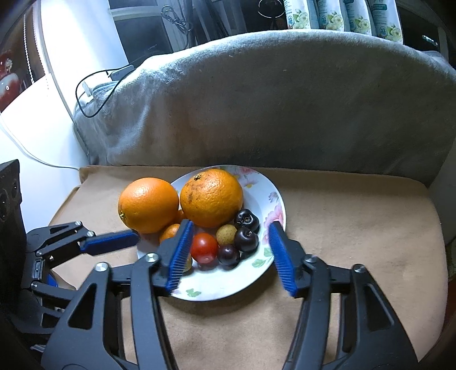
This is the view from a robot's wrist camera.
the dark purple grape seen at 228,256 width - 0.021 meters.
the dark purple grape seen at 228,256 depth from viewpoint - 0.151 meters.
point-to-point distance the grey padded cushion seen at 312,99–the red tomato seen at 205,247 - 0.183 meters.
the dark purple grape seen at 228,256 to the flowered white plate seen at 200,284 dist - 0.040 meters.
